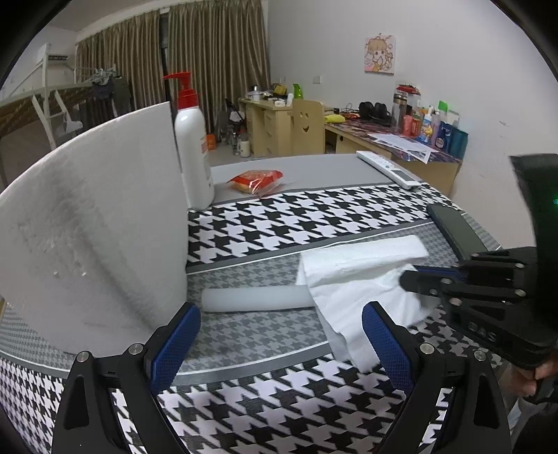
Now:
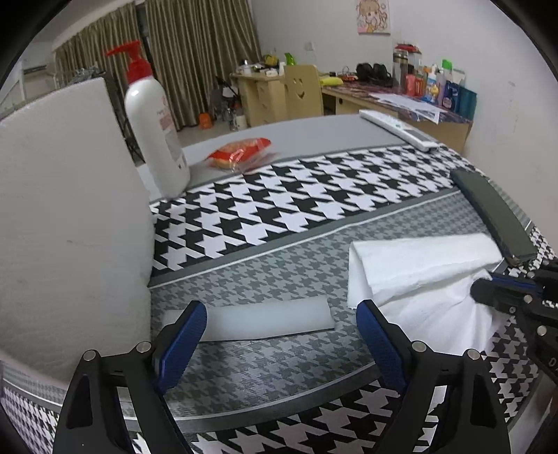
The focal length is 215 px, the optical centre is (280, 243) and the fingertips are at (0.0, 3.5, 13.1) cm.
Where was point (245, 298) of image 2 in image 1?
[264, 284]
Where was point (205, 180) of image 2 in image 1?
[228, 199]
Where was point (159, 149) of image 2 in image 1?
[198, 169]
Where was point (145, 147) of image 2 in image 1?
[186, 166]
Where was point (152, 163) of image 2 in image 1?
[188, 180]
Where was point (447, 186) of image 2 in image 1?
[422, 218]
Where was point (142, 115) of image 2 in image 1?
[189, 139]
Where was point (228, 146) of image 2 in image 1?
[248, 174]
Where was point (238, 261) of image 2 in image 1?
[258, 260]
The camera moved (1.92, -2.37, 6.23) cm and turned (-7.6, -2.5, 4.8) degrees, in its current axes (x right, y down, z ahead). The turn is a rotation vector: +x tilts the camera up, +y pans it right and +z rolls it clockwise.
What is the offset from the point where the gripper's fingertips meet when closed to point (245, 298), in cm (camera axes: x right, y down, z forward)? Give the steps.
Same point in image 1: (264, 284)
Lens distortion: small
Without the rotation = (264, 284) rotated by (7.6, 2.5, -4.8) degrees = (276, 256)
Shift in y = 256 - 298 = -42 px
Pixels from centre = 256 - 243 = 13 px
Depth = (focal length * move down - pixels from centre * move ahead) / shift = (215 * (-2.37) - 13 * 6.23) / (-42) = (-509.55 - 80.99) / (-42) = -590.54 / (-42) = 14.1 cm
Right of the camera = (x - centre x) * depth / focal length = (245 - 280) * 14.1 / 215 = -2.3 cm
Down from the camera = (y - centre y) * depth / focal length = (298 - 243) * 14.1 / 215 = 3.6 cm
Offset = (right, down, depth) - fingertips = (-2.3, 3.6, 14.1) - (0.0, 3.5, 13.1) = (-2.3, 0.1, 1.0) cm
Between the fingers? maybe
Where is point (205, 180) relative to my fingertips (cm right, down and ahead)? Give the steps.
Same point in image 1: (228, 199)
Lens distortion: too large to triangulate
Depth ~ 24.5 cm
Right of the camera ~ -9.3 cm
Down from the camera ~ -7.7 cm
Offset = (right, down, depth) - fingertips = (-9.3, -7.7, 24.5) - (0.0, 3.5, 13.1) = (-9.3, -11.2, 11.4) cm
Between the fingers? no
